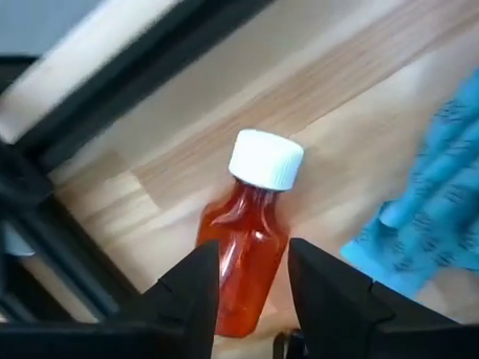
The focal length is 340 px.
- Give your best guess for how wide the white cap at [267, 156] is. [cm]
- 2.9cm
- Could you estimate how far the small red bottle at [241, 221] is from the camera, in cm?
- 15.1cm
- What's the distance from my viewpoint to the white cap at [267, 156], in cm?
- 14.0cm
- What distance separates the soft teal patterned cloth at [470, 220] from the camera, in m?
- 0.150m
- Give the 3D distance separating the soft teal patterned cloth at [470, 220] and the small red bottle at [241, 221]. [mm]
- 102mm
